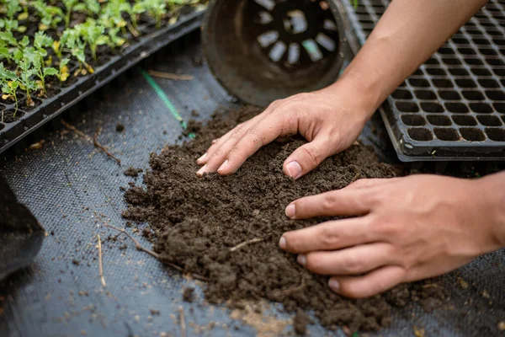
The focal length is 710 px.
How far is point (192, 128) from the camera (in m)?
0.869
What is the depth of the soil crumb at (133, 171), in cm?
79.1
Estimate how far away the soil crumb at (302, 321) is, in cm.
64.8
